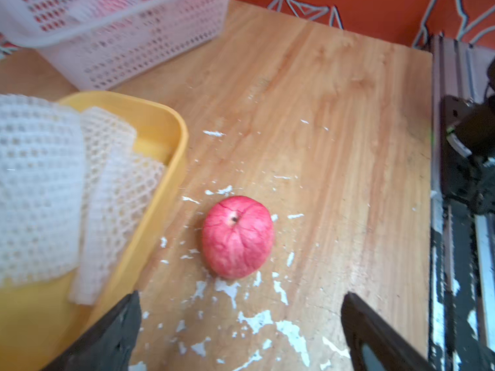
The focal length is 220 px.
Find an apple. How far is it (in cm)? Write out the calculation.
Location: (238, 228)
Opposite edges: (202, 239), (274, 235)
Size in the image = sqrt((274 - 202)**2 + (239 - 235)**2) = 72 px
Actual size ~ 6.2 cm
Distance = focal length * actual size / size in the image = 220 * 6.2 / 72 = 18.9 cm
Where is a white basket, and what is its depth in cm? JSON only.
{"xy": [103, 50], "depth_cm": 29.3}
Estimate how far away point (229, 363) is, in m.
0.188
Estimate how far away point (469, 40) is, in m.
0.468
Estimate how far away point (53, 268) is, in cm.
18.8
